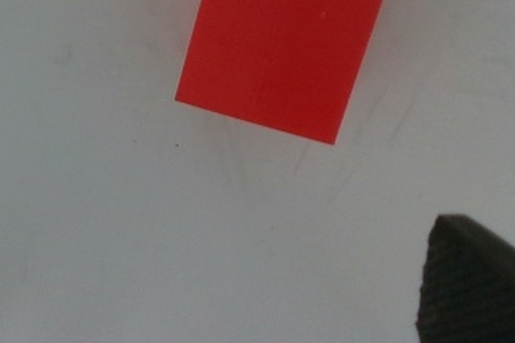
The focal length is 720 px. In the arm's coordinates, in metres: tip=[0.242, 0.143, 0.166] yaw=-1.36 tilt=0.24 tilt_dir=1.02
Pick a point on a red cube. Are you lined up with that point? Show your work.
Red cube: at (289, 7)
Going straight down, the gripper lands at: (245, 119)
Offset right in the image ≈ 0.011 m
Offset up in the image ≈ 0.032 m
Image right, in the arm's axes = (cos(yaw), sin(yaw)) = (cos(-1.36), sin(-1.36)) = (0.209, -0.978)
Image up, in the arm's axes = (-sin(yaw), cos(yaw)) = (0.978, 0.209)
Move = offset right · image right + offset up · image up = 0.011 · (0.209, -0.978) + 0.032 · (0.978, 0.209) = (0.034, -0.004) m
Goal = tip + move = (0.242, 0.143) + (0.034, -0.004) = (0.276, 0.139) m
Distance to move = √(0.034² + (-0.004)²) = 0.034 m
Lined up (within 0.02 m)? 0.034 ≥ 0.02, so no
